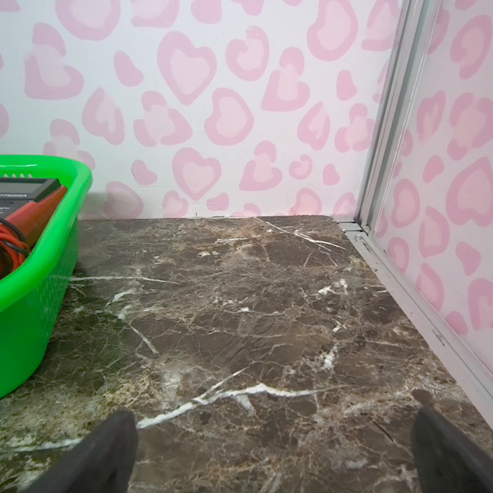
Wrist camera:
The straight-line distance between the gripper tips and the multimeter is 11 inches.
